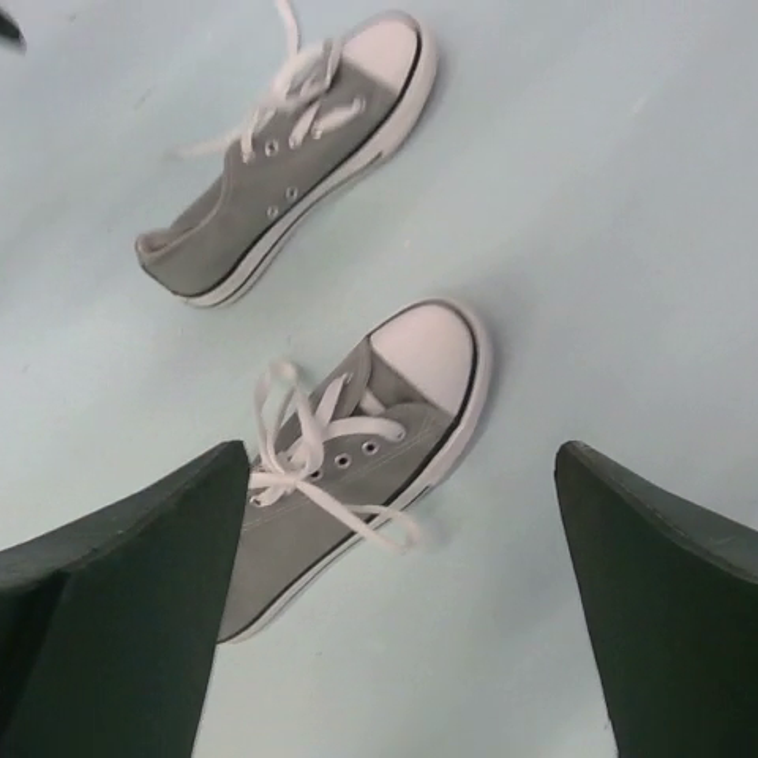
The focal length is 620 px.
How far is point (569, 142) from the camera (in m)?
0.42
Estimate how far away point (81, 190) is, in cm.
50.9
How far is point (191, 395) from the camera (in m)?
0.43
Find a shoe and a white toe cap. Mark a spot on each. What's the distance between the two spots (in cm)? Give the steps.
Shoe: pixel (386, 427), depth ~ 33.4 cm
White toe cap: pixel (427, 343), depth ~ 35.5 cm
Gap across the image ~ 5.2 cm
Depth gap = 35.5 - 33.4 = 2.1 cm
Straight-line distance = sqrt(gap across the image**2 + depth gap**2) = sqrt(5.2**2 + 2.1**2) = 5.6 cm
